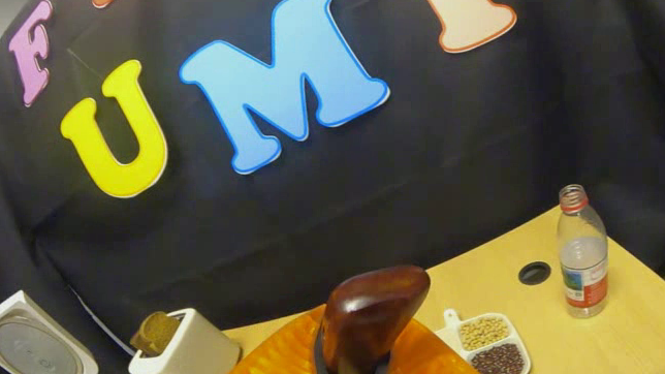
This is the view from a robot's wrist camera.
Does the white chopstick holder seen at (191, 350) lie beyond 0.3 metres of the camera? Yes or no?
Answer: yes
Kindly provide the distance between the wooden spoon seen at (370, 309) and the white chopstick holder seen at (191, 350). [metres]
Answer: approx 0.563 metres
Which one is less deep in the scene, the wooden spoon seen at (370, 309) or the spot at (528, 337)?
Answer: The wooden spoon seen at (370, 309), I think.
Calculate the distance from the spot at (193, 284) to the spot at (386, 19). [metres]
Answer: My estimate is 0.782 metres.
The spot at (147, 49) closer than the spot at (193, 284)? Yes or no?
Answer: yes
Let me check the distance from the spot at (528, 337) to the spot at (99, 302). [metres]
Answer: About 1.086 metres.
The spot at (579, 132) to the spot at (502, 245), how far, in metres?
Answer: My estimate is 0.301 metres.
